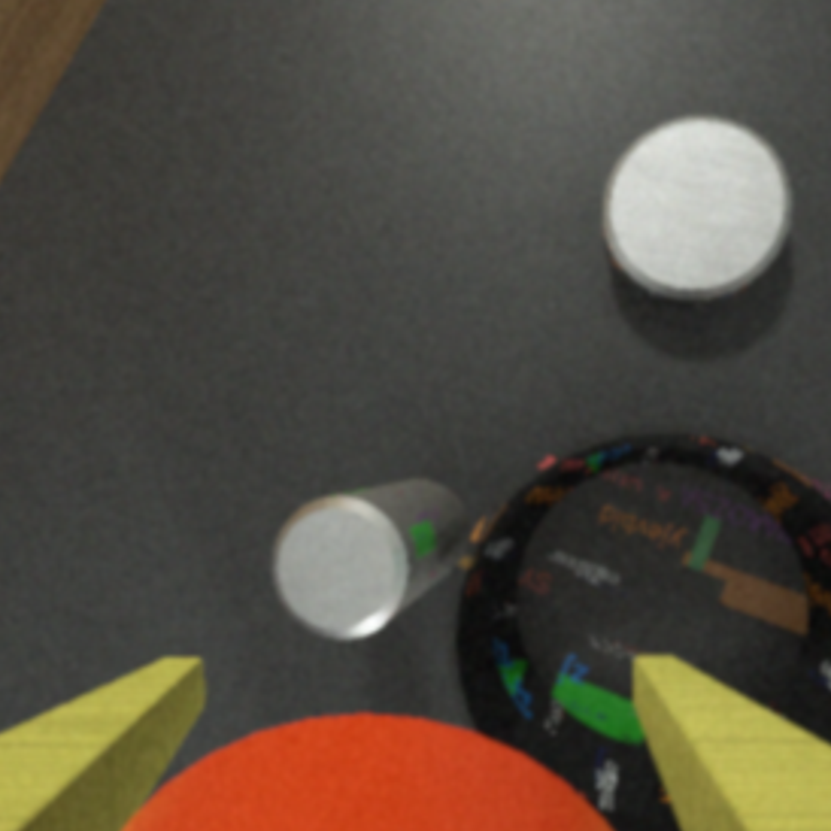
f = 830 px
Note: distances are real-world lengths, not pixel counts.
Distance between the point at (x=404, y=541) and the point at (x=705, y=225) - 20.1 centimetres
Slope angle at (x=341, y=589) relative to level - 0 degrees
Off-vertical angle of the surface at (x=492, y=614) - 14 degrees
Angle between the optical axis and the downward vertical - 14 degrees
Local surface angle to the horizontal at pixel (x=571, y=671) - 0 degrees
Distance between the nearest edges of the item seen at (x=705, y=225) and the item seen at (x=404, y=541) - 13.8 centimetres
